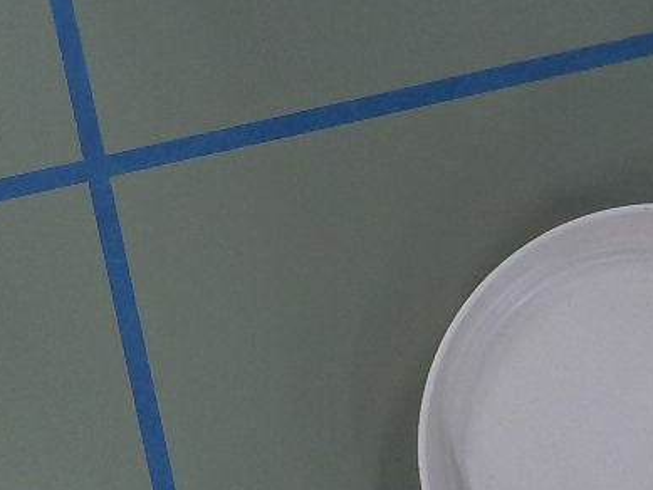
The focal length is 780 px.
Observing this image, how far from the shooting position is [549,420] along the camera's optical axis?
34.2 centimetres

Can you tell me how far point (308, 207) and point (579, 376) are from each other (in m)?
0.142

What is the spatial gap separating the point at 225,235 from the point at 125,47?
3.86 inches

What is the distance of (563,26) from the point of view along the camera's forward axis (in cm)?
35.8

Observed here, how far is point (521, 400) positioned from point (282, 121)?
164mm

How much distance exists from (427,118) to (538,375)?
0.409ft

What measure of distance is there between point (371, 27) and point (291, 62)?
4.0cm

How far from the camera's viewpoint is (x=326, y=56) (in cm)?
35.9

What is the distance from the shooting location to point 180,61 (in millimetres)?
359

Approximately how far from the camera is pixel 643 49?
357 mm

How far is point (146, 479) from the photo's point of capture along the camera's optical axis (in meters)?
0.348

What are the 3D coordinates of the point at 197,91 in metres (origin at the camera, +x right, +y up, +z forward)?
(-0.059, 0.070, 0.359)

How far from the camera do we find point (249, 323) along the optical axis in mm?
352

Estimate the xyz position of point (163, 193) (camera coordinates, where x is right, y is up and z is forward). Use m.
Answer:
(-0.074, 0.023, 0.356)

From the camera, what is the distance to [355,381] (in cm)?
35.0

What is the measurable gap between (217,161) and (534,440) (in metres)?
0.189

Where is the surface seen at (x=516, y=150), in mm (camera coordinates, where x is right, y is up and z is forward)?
(85, 42, 355)

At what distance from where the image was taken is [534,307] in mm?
344
